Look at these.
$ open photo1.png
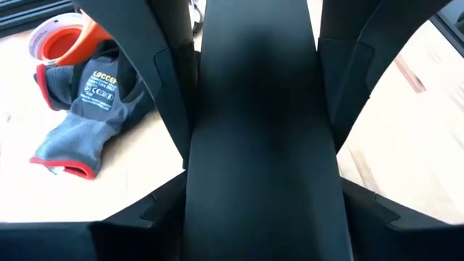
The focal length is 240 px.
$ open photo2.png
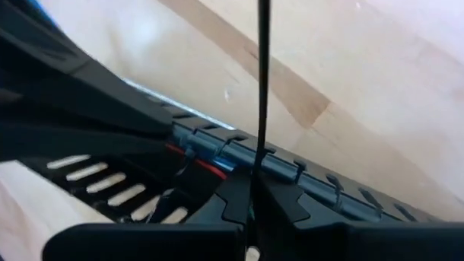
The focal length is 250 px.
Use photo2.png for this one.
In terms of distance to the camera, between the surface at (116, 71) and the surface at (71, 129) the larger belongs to the surface at (116, 71).
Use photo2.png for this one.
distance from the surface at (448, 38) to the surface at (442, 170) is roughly 6cm
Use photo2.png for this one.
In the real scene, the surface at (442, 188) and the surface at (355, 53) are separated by 7cm, point to point.
